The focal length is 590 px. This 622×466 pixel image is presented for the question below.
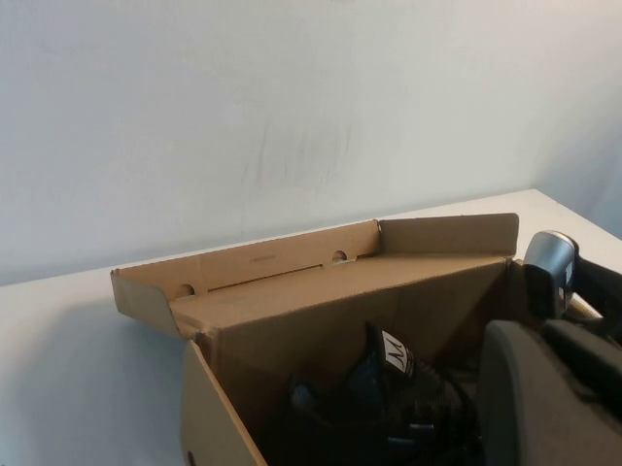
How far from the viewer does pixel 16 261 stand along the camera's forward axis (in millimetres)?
605

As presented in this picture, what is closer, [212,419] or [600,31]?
[212,419]

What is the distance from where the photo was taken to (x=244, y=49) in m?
0.602

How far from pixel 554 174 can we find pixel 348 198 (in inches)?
16.22

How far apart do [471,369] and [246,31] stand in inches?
15.32

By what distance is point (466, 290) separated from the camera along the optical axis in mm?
523

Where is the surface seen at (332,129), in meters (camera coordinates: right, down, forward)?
(0.030, -0.141, 0.713)

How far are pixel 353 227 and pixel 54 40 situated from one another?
1.192ft

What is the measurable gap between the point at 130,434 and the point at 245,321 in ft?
0.479

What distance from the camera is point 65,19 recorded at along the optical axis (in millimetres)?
508

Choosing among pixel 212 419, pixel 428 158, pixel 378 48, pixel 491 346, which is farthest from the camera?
pixel 428 158

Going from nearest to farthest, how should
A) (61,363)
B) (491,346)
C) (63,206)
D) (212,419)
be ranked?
(491,346)
(212,419)
(61,363)
(63,206)

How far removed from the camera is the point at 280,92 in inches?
25.58

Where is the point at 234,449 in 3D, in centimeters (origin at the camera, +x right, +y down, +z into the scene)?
(-4.2, 11.9, 34.3)

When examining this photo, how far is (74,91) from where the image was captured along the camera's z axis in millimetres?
544

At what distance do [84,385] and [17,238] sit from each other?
0.184 m

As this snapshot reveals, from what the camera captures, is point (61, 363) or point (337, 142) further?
point (337, 142)

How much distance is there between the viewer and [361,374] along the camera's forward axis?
0.440 metres

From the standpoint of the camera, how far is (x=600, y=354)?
9.6cm

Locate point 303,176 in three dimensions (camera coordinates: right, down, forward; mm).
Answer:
(-5, -86, 730)

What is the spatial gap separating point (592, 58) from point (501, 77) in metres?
0.178

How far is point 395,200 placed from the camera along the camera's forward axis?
2.738 ft

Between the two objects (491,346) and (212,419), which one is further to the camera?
(212,419)
